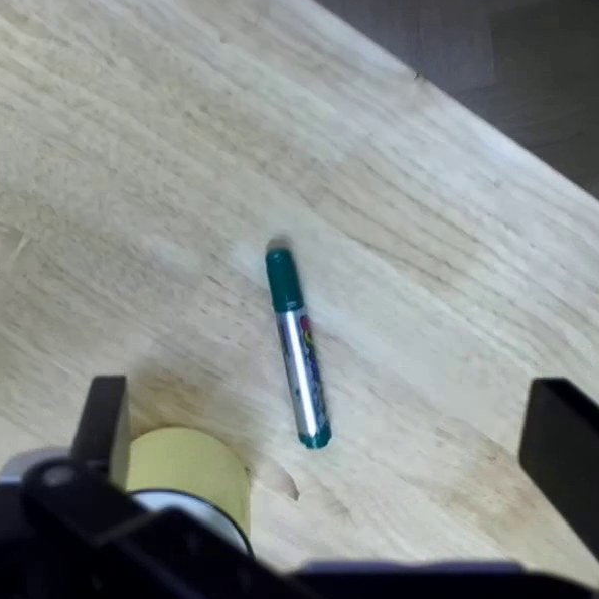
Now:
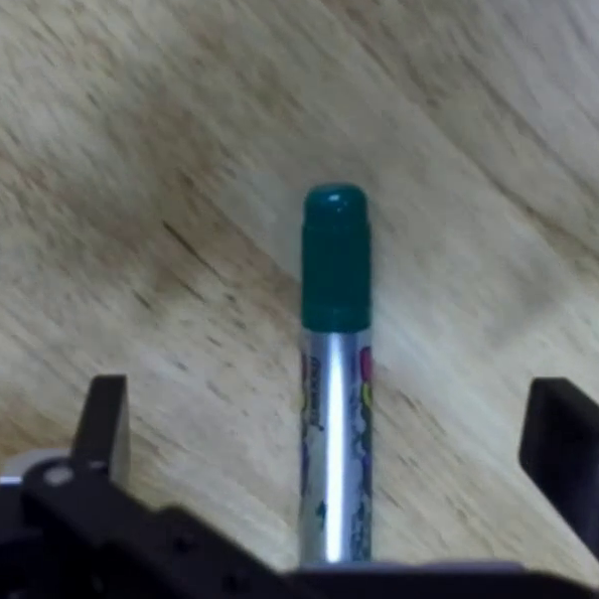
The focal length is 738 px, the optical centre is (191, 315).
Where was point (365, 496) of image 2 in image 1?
[318, 382]
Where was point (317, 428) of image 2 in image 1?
[289, 357]
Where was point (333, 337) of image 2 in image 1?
[288, 313]
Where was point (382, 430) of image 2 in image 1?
[322, 353]
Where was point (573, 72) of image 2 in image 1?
[371, 184]
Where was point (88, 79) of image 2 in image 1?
[164, 220]
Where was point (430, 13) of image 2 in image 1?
[304, 171]
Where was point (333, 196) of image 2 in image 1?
[276, 254]
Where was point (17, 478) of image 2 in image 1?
on the gripper
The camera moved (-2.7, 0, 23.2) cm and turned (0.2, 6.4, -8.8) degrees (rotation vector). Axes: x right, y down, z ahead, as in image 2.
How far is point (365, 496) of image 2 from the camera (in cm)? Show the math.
In image 1: (318, 382)
Lens distortion: small
Corrected for the turn = (318, 382) rotated by (-0.2, -6.4, 8.8) degrees = (223, 396)
Shift in x = 223 - 365 = -142 px
Pixels from centre = 223 - 191 = 32 px
Depth = (focal length × move right - pixels from centre × move ahead) / shift = (738 × (-2.7) - 32 × 23.2) / (-142) = (-1992.6 - 742.4) / (-142) = -2735 / (-142) = 19.3 cm
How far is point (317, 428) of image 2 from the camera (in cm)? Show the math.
In image 1: (289, 357)
Lens distortion: small
Corrected for the turn = (289, 357) rotated by (-0.2, -6.4, 8.8) degrees = (199, 367)
Shift in x = 199 - 317 = -118 px
Pixels from centre = 199 - 191 = 8 px
Depth = (focal length × move right - pixels from centre × move ahead) / shift = (738 × (-2.7) - 8 × 23.2) / (-118) = (-1992.6 - 185.6) / (-118) = -2178.2 / (-118) = 18.5 cm
